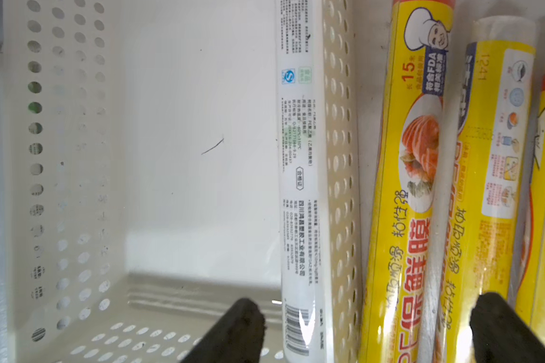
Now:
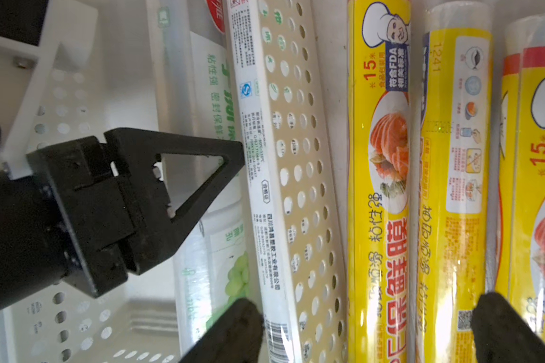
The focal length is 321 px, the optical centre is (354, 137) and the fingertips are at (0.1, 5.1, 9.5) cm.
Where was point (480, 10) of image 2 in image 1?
[527, 26]
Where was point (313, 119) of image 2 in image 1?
[348, 113]
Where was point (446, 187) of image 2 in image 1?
[483, 191]
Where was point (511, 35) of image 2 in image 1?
out of view
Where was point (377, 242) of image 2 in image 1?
[399, 237]
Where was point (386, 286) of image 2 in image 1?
[404, 281]
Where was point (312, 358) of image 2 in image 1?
[336, 343]
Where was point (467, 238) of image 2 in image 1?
[498, 241]
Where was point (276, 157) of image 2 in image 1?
[326, 146]
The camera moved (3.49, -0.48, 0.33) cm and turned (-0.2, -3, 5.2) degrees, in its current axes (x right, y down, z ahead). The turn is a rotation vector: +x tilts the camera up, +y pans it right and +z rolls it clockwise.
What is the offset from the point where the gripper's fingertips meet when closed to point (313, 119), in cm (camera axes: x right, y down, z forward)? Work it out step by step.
Same point in image 1: (348, 113)
Lens distortion: small
With the camera's turn undone = (348, 113) rotated by (0.2, 3, -5.2) degrees = (363, 112)
Disparity in x = 363 − 313 = 50 px
Pixels from centre = 363 − 354 = 9 px
Depth = (focal length × move right − pixels from centre × move ahead) / disparity = (321 × 3.49 − 9 × 0.33) / 50 = (1120.29 − 2.97) / 50 = 1117.32 / 50 = 22.3 cm
Right of the camera ≈ -2.9 cm
Down from the camera ≈ -1.1 cm
Offset = (right, down, depth) − fingertips = (-2.9, -1.1, 22.3) − (0.1, 5.1, 9.5) = (-3.0, -6.2, 12.8) cm
Between the fingers? no
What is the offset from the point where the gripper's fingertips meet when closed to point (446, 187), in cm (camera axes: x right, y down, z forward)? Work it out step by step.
Same point in image 1: (483, 191)
Lens distortion: small
With the camera's turn undone = (483, 191) rotated by (0.2, 3, -5.2) degrees = (507, 178)
Disparity in x = 507 − 446 = 61 px
Pixels from centre = 507 − 354 = 153 px
Depth = (focal length × move right − pixels from centre × move ahead) / disparity = (321 × 3.49 − 153 × 0.33) / 61 = (1120.29 − 50.49) / 61 = 1069.8 / 61 = 17.5 cm
Right of the camera ≈ 5.0 cm
Down from the camera ≈ 2.5 cm
Offset = (right, down, depth) − fingertips = (5.0, 2.5, 17.5) − (0.1, 5.1, 9.5) = (4.9, -2.6, 8.0) cm
Between the fingers? no
